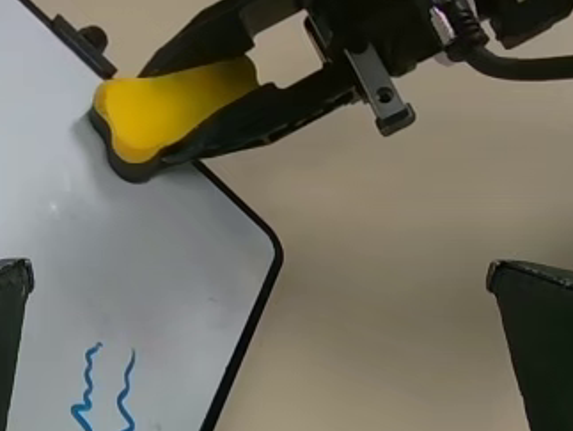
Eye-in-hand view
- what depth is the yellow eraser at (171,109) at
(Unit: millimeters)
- 258 mm
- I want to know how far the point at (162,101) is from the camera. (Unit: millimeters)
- 257 mm
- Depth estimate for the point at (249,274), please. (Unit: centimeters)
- 27.8 cm
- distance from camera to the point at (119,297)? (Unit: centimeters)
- 22.7 cm
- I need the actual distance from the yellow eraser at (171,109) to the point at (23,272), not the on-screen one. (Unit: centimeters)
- 16.5 cm
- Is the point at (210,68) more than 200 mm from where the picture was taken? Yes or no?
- yes
